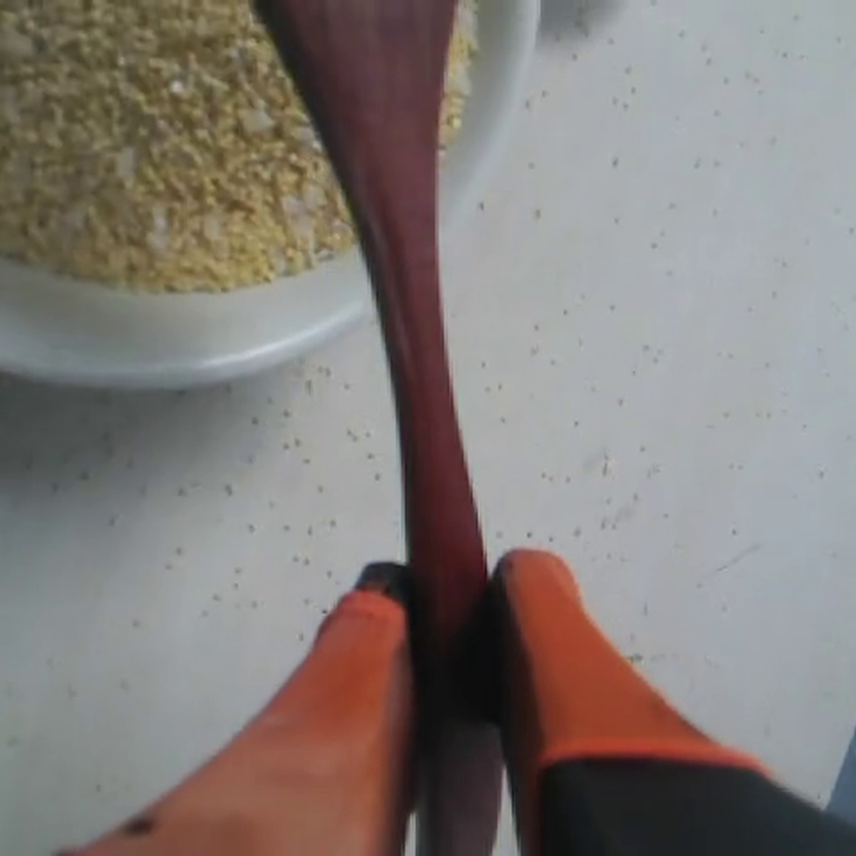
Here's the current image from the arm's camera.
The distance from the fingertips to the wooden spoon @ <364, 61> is 7.5 cm.
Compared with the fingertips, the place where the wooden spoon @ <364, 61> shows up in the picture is higher.
